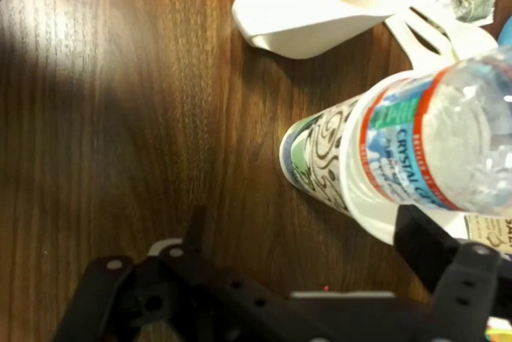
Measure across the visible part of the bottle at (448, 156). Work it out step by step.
Actual size: about 5.6 cm
Endpoints: (448, 67), (448, 209)
Size in the image = 209 - 67 = 142 px
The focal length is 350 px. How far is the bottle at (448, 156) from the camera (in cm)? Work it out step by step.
Depth = focal length * actual size / size in the image = 350 * 5.6 / 142 = 13.8 cm
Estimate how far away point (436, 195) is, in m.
0.14
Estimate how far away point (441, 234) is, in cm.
12.9
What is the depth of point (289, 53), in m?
0.26
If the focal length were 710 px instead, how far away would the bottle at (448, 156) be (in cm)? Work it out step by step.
Depth = focal length * actual size / size in the image = 710 * 5.6 / 142 = 28.0 cm
